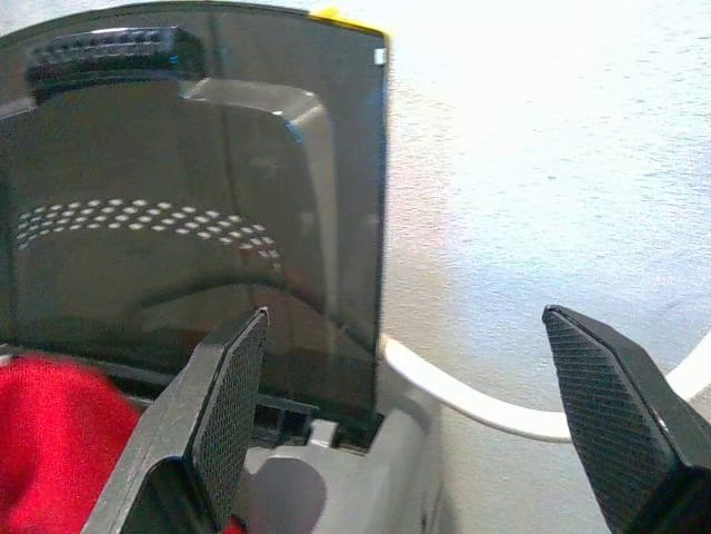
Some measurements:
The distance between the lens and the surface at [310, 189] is 11.1 inches.
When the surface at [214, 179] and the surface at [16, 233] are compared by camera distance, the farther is the surface at [16, 233].
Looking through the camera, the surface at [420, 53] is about 15.2 inches away.
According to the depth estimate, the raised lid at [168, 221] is 13.1 inches from the camera.
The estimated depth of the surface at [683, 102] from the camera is 13.3 inches.
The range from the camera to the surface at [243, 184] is 11.8 inches.
